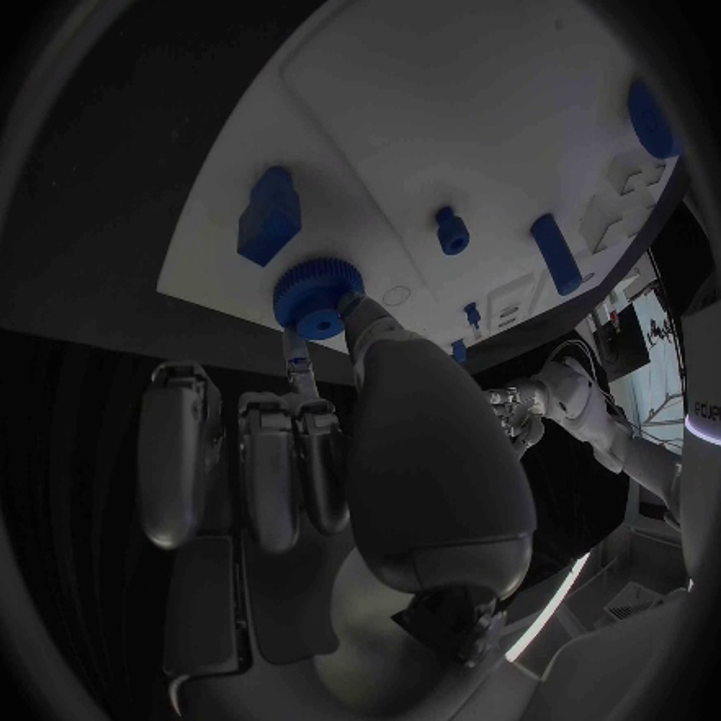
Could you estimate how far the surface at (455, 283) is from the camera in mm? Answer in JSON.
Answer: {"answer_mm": 148}
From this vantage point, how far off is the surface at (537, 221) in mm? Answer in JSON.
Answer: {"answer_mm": 95}
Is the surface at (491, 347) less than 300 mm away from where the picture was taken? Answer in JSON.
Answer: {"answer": false}
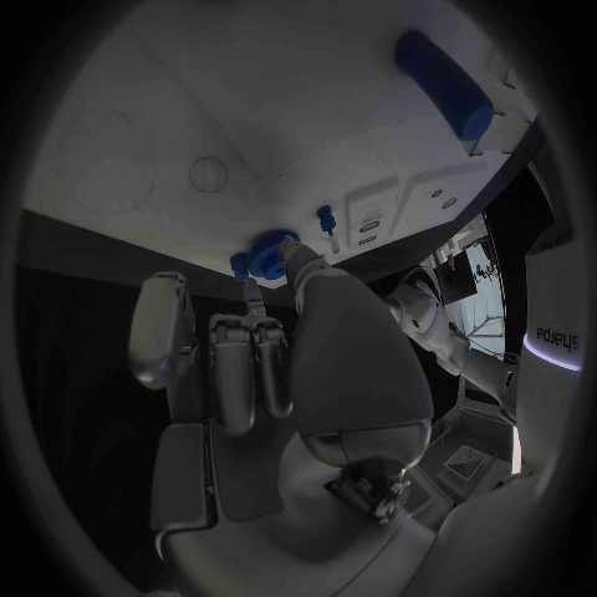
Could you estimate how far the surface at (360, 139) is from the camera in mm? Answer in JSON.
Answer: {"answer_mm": 82}
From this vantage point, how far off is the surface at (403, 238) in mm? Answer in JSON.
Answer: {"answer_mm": 270}
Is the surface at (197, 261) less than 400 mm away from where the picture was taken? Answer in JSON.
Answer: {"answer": true}
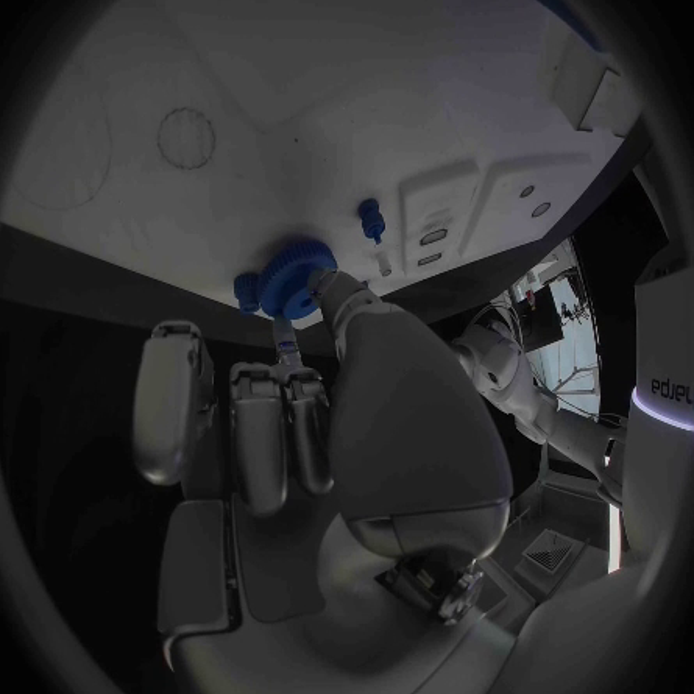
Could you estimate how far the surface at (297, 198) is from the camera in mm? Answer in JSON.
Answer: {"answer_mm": 100}
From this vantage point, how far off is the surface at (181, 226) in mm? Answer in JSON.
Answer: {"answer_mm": 83}
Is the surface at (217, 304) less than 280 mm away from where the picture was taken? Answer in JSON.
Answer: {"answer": true}
